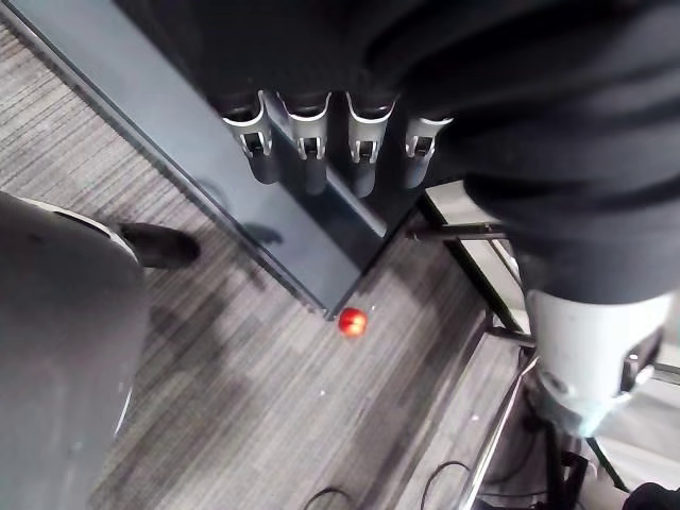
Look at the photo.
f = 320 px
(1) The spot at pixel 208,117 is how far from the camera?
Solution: 44.8 centimetres or so.
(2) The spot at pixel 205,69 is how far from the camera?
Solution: 7.7 centimetres or so.
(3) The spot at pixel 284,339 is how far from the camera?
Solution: 64.4 centimetres or so.
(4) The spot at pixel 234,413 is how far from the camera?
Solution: 59.8 centimetres or so.
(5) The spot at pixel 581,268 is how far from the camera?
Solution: 7.0 centimetres or so.
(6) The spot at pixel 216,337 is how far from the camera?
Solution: 58.3 centimetres or so.
